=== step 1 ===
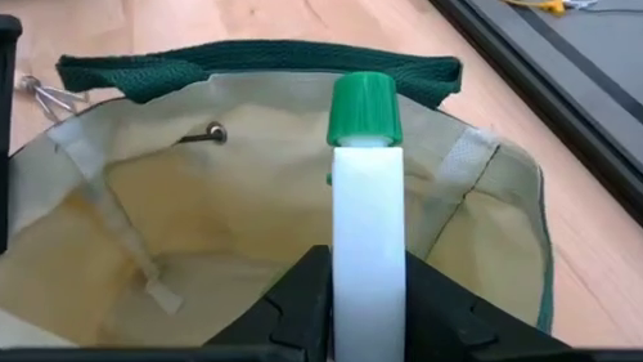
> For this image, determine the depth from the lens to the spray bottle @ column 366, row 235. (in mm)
84 mm, roughly.
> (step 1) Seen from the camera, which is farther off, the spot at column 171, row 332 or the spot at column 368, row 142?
The spot at column 171, row 332 is the farther one.
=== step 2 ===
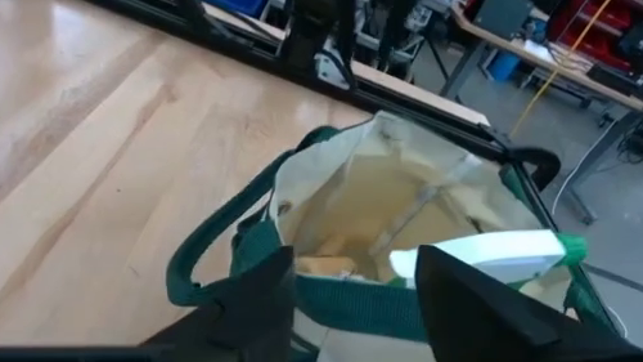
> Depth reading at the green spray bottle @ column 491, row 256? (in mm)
I'd say 163 mm.
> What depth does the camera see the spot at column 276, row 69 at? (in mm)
I'd say 581 mm.
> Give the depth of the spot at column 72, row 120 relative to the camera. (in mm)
I'd estimate 364 mm.
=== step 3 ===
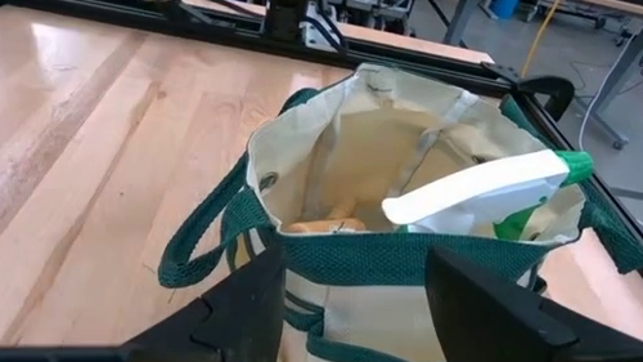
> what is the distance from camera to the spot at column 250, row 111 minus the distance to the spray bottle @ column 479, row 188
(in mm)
The spot at column 250, row 111 is farther by 288 mm.
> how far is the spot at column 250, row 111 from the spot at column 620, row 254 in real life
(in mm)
Around 362 mm, point to point.
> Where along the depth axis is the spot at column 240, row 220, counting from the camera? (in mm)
I'd say 152 mm.
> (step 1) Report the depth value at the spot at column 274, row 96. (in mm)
Around 170 mm.
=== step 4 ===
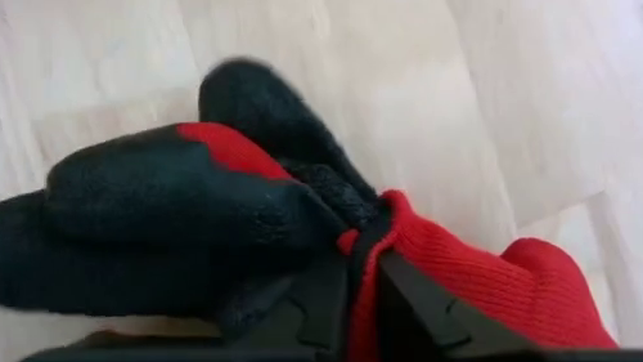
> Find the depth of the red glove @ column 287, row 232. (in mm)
Approximately 95 mm.
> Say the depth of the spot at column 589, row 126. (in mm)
About 164 mm from the camera.
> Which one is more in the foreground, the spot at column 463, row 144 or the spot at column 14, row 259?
The spot at column 14, row 259 is in front.
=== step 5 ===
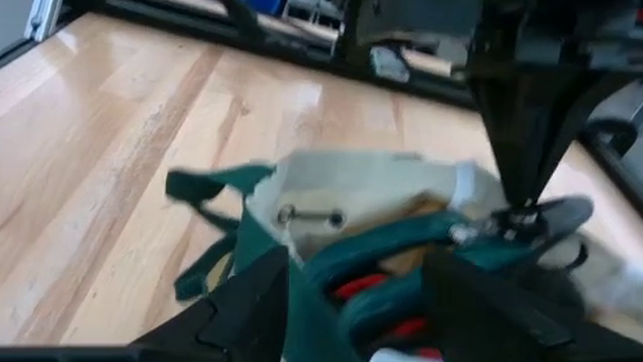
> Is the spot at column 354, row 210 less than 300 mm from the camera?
Yes
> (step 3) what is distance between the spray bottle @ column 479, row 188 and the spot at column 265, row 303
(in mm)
Estimated: 118 mm.
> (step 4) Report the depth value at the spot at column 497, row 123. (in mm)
Close to 152 mm.
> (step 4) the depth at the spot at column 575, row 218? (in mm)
Approximately 158 mm.
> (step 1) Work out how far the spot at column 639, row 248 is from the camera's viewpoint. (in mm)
273 mm from the camera.
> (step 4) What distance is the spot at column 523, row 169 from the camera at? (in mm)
Roughly 154 mm from the viewpoint.
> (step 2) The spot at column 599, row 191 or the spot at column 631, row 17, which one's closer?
The spot at column 599, row 191 is nearer the lens.
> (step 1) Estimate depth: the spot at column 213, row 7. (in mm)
The depth is 436 mm.
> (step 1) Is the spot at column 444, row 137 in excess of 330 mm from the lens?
No
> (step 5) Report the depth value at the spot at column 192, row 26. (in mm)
Maybe 549 mm.
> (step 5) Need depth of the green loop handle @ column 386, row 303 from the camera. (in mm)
The camera is 138 mm from the green loop handle @ column 386, row 303.
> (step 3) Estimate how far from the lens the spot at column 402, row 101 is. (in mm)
About 262 mm.
